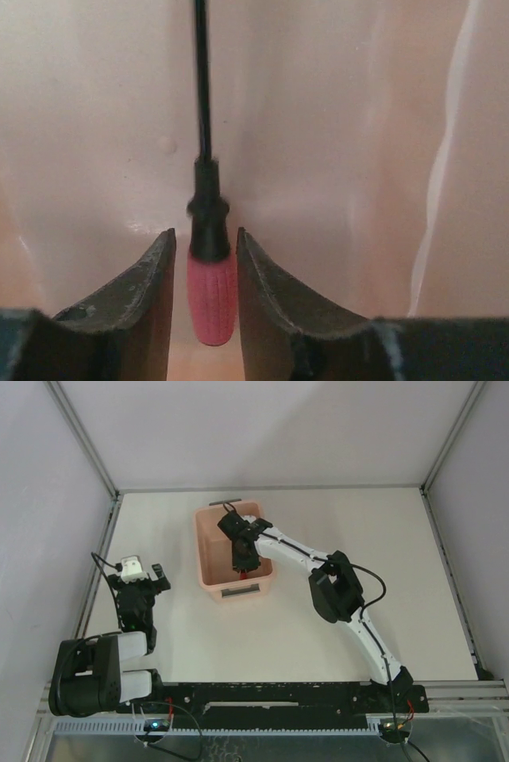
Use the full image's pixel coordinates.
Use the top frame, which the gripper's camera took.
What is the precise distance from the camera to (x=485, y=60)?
135mm

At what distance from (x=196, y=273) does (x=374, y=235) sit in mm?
75

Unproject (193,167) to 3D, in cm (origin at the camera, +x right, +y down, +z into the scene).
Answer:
(-2.5, -0.9, 15.2)

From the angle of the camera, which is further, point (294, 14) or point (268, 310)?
point (294, 14)

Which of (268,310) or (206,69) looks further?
(206,69)

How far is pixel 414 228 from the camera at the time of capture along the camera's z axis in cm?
16.3

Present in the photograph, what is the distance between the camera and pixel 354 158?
0.15 meters

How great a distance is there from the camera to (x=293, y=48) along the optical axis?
5.04 inches

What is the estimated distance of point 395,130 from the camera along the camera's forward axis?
143mm

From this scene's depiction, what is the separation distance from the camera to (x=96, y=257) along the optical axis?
0.569 ft

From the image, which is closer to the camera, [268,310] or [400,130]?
[268,310]

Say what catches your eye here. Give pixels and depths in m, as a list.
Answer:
- bin (11,116): 0.141 m
- screwdriver (213,295): 0.146 m

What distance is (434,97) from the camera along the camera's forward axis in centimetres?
13.9

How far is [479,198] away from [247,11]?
113 mm

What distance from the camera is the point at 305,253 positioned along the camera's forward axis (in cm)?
16.8

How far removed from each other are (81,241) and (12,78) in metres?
0.08

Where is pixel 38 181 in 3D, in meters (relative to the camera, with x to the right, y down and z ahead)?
(-0.093, -0.004, 0.155)

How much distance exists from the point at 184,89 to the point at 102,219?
7.1 centimetres
